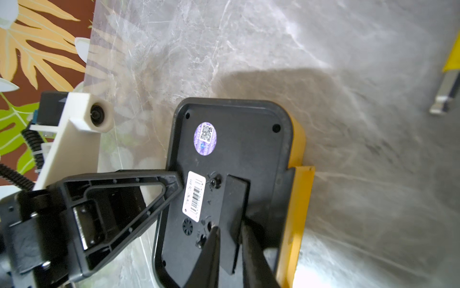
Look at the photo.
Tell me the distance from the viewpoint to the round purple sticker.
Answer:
Roughly 12.3 centimeters
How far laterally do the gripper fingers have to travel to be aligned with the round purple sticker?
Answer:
1.9 centimeters left
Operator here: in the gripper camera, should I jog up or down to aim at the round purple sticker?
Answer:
Up
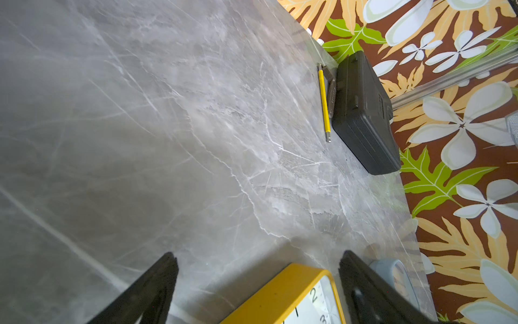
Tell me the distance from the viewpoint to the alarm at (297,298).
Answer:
Roughly 15.2 centimeters
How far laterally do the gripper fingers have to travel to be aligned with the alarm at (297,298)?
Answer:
3.3 centimeters right
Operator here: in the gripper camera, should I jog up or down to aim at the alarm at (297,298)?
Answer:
Down
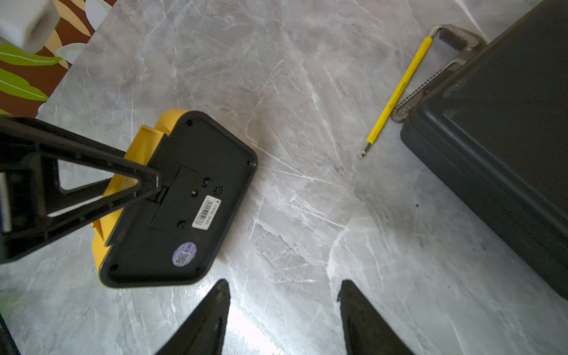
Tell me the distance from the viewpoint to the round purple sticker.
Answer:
Roughly 20.8 centimeters
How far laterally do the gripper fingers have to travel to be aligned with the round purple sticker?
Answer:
10.4 centimeters left
